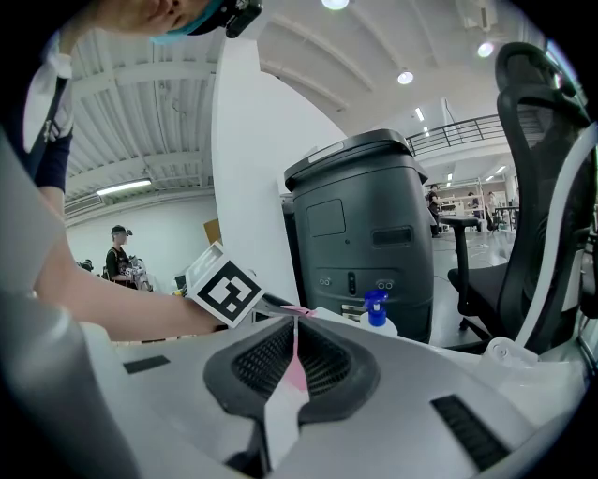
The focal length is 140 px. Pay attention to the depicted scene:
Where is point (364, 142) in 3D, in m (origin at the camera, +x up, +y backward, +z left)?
(0.279, -0.342, -0.186)

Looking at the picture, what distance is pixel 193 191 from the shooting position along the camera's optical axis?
285.5cm

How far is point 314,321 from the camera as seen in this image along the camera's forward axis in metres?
0.09

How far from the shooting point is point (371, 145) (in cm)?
34.8

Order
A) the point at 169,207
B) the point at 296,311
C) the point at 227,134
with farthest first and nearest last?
the point at 169,207 > the point at 227,134 > the point at 296,311

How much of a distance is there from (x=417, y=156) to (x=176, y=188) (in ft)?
23.48

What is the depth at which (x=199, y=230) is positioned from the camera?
9.931 ft

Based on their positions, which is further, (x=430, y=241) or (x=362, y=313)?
(x=362, y=313)

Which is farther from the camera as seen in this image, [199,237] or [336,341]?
[199,237]

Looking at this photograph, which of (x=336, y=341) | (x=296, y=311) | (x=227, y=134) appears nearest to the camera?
(x=336, y=341)

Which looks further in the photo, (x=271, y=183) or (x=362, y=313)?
(x=271, y=183)

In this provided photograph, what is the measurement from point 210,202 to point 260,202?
3.48 m

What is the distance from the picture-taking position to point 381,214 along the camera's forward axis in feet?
1.32

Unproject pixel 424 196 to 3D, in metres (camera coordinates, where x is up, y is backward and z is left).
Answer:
(0.145, -0.368, -0.412)

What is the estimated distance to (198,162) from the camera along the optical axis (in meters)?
2.05

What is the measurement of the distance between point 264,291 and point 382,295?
0.18 meters

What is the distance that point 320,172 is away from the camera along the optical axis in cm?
49.3

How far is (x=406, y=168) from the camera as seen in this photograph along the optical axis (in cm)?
35.4

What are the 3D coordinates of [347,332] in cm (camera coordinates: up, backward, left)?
(-5.7, -7.5, -3.0)

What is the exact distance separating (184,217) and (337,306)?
382.9 cm

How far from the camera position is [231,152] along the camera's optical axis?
18.23 inches

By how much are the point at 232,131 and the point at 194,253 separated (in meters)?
3.39
